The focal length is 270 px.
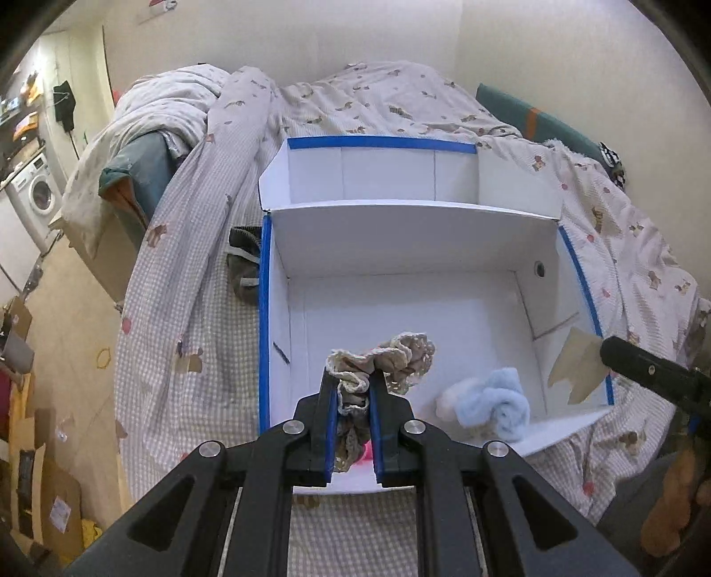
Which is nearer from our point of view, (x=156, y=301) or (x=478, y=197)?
(x=156, y=301)

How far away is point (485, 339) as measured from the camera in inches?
12.55

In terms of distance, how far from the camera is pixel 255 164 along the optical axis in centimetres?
59.4

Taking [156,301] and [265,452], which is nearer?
[265,452]

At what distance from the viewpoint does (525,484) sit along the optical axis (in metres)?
0.048

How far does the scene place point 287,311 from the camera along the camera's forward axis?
1.037ft

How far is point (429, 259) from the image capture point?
323 mm

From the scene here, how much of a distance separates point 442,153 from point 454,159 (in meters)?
0.025

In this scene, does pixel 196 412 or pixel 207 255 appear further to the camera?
pixel 207 255

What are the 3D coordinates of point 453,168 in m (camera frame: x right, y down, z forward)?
(0.183, -0.241, 0.431)

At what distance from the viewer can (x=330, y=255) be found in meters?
0.300

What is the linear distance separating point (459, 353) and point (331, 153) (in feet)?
1.189

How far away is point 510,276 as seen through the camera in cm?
35.8

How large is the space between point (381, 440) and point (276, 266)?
21.3 centimetres

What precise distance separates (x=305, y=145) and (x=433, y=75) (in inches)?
43.28

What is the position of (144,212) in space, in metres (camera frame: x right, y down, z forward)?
(-0.358, -0.154, 0.351)

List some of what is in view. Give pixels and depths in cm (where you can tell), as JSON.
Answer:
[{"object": "dark grey garment", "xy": [243, 266], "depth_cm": 36.7}, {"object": "white cardboard box", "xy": [445, 249], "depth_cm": 30.5}, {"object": "rumpled bear-print duvet", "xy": [356, 102], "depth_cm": 86.9}, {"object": "light blue fluffy sock", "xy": [493, 406], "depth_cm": 21.0}, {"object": "beige crocheted sock", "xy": [391, 357], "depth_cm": 11.2}, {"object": "washing machine", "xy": [38, 195]}]

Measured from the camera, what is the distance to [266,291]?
0.673 ft
